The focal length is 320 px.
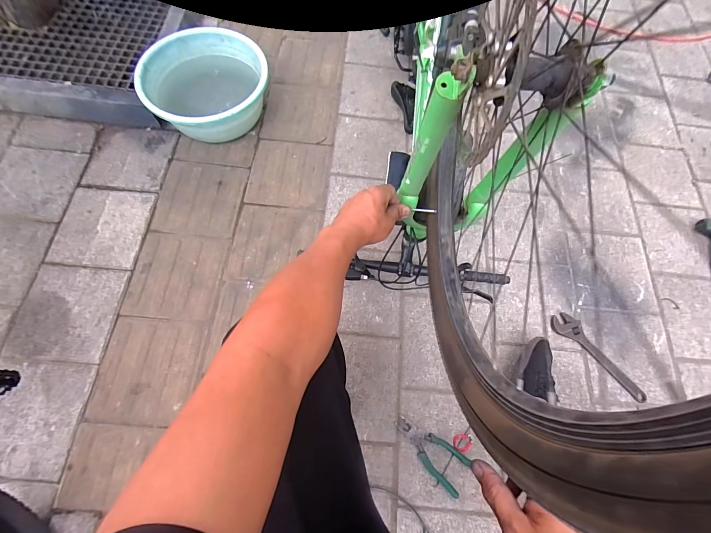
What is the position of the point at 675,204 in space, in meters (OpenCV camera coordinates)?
(1.043, -0.202, 1.049)

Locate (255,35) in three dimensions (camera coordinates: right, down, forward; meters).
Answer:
(-0.389, -0.903, 1.257)

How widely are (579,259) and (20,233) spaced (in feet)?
5.294

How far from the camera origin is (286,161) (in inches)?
40.66

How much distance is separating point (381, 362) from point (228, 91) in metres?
1.011

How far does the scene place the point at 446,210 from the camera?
0.534 meters

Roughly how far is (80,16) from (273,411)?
70.62 inches

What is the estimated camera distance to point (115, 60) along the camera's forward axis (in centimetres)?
119.7

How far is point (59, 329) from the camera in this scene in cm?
82.2

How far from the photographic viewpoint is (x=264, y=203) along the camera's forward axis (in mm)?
982

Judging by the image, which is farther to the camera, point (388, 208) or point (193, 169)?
point (193, 169)

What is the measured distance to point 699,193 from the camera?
106.6 centimetres

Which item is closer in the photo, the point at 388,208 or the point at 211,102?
the point at 388,208

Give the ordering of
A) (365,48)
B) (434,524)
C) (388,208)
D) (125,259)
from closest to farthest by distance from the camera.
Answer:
(388,208)
(434,524)
(125,259)
(365,48)

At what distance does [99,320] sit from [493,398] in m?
0.957

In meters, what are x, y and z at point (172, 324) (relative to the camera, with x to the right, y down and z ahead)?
(-0.475, 0.149, 0.836)

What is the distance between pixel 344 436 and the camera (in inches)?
15.56

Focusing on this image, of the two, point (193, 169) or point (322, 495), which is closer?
point (322, 495)

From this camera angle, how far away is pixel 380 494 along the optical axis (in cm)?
73.6

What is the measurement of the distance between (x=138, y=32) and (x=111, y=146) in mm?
579

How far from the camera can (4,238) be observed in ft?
2.914

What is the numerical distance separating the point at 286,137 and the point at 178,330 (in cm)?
67.5

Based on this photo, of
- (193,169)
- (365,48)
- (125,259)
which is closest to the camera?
(125,259)
